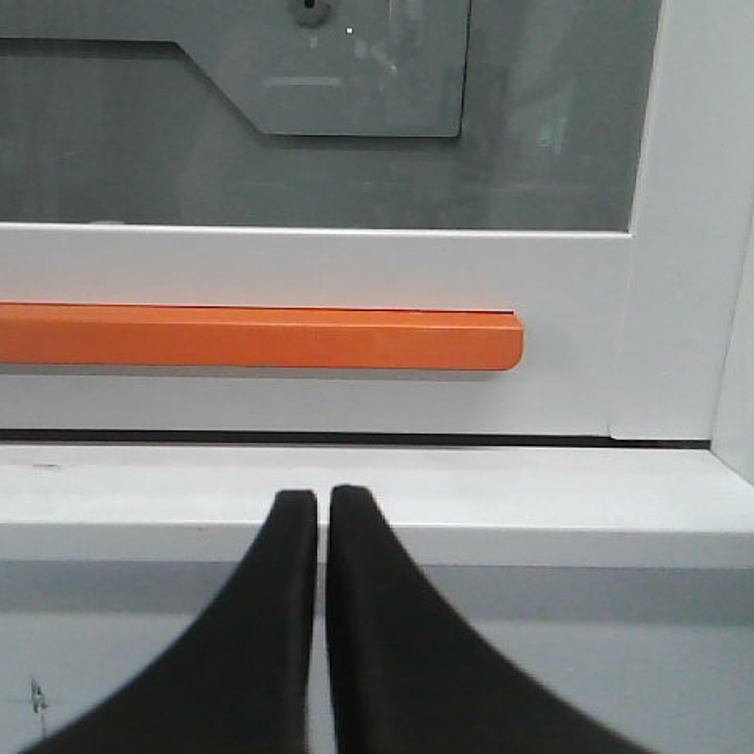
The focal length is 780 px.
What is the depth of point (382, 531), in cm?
9.9
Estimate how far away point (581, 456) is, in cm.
38.5
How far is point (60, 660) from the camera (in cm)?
37.2
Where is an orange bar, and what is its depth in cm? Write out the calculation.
Location: (167, 336)
Edges: (171, 366), (172, 306)
Span in pixels = √((172 − 171)² + (366 − 306)²) = 60 px
True span ≈ 3.0 cm
Depth = focal length × true span ÷ span in pixels = 780 × 3.0 ÷ 60 = 39.0 cm
